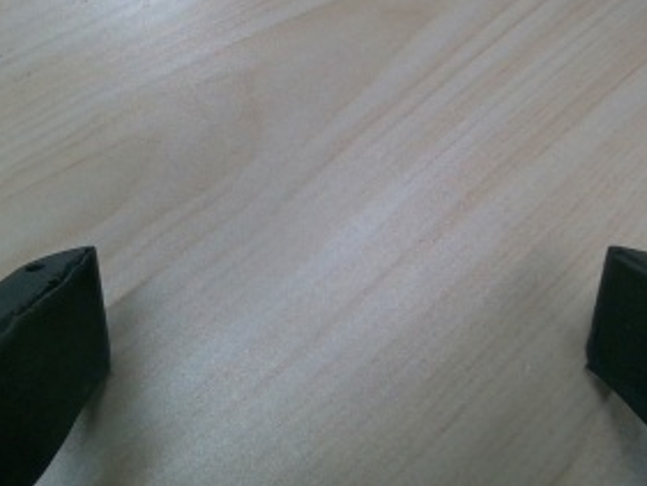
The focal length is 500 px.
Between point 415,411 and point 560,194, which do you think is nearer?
point 415,411

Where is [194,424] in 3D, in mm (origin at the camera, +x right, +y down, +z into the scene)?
(-24, 34, 94)

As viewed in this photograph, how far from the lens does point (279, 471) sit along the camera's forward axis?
9.1 cm

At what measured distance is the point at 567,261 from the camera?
0.112 m

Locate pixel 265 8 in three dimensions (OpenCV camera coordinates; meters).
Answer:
(-0.017, -0.068, 0.142)

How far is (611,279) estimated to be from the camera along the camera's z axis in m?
0.084

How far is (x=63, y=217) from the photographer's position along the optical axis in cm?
11.0

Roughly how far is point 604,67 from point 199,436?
137mm

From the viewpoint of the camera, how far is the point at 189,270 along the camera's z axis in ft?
0.350

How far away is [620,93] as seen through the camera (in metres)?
0.134

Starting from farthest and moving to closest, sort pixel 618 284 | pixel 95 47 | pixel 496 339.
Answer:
1. pixel 95 47
2. pixel 496 339
3. pixel 618 284

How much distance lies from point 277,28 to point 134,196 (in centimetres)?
6.3

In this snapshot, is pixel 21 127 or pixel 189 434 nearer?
pixel 189 434

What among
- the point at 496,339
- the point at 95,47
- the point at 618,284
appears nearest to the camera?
the point at 618,284

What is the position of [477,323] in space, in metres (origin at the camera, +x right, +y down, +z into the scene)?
(0.032, 0.017, 0.105)

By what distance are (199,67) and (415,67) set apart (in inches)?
2.28

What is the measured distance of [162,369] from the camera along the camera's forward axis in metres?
0.098

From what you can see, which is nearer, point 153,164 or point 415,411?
point 415,411

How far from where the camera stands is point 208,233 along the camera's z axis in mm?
111

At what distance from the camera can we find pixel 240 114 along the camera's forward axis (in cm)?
12.5

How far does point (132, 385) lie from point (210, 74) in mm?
80

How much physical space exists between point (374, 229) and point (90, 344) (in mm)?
63

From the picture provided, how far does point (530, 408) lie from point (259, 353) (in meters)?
0.054
